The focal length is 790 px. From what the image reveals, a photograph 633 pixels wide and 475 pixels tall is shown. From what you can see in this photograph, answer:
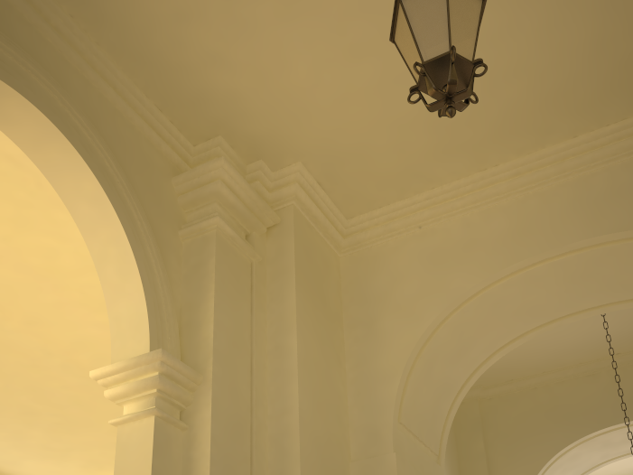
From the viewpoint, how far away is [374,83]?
703 centimetres

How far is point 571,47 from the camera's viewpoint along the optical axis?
22.3 ft

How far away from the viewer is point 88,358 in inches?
424

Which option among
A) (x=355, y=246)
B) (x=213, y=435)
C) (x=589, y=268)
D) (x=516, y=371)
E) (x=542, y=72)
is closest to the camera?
(x=213, y=435)

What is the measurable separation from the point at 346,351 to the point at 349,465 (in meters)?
1.22

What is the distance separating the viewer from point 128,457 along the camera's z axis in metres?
5.57

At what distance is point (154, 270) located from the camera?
6405 mm

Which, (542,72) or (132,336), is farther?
(542,72)

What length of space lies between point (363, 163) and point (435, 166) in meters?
0.70

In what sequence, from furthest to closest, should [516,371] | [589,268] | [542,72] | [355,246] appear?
[516,371] > [355,246] > [589,268] > [542,72]

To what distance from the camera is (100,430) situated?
12.7 m

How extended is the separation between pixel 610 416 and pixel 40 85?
27.6 feet

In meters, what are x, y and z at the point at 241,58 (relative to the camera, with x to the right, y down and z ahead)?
(-0.60, -1.40, 6.78)

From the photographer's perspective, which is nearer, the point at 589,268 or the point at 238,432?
the point at 238,432

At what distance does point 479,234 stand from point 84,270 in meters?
4.45

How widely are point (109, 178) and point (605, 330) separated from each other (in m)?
7.00

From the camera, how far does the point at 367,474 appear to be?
6.90 m

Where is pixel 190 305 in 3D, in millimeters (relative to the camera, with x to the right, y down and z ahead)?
(-1050, 559, 6597)

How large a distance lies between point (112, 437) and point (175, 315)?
740 cm

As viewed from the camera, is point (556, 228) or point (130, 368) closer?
point (130, 368)

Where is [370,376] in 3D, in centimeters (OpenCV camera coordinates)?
(52, 131, 750)

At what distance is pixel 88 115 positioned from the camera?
21.1ft

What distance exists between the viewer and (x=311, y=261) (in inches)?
305
